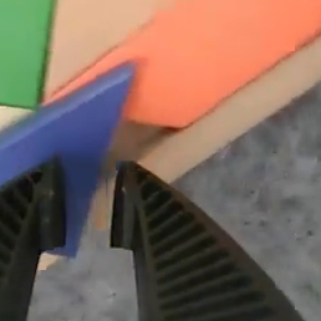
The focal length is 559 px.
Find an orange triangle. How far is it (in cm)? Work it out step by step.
Pixel: (222, 48)
Endpoints: (171, 6), (232, 93)
Size in pixels = √((232 − 171)² + (93 − 6)²) = 106 px
Physical size ≈ 2.6 cm
Distance from the camera = focal length × physical size / size in pixels = 559 × 2.6 / 106 = 13.7 cm
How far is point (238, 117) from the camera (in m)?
0.138
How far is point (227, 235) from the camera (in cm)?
10.2
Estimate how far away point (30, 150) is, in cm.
13.2
